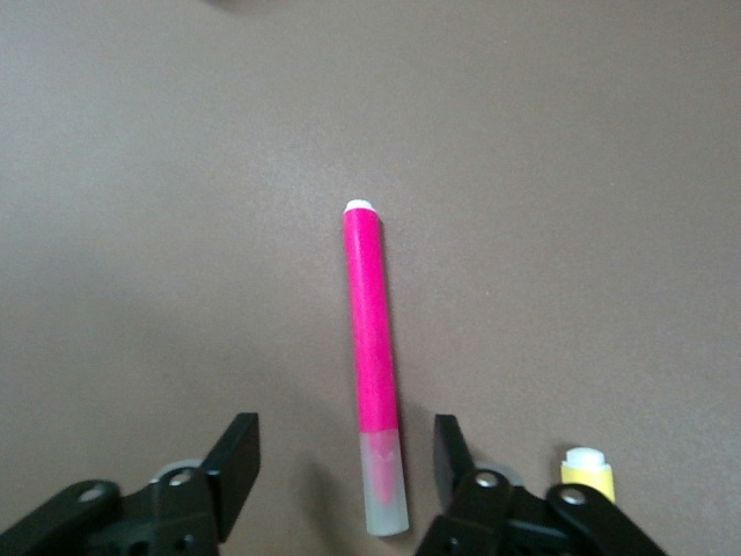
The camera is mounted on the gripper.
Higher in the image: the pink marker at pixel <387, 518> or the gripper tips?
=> The gripper tips.
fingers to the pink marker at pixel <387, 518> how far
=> 2.8 cm.
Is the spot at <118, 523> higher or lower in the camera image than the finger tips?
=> Lower.
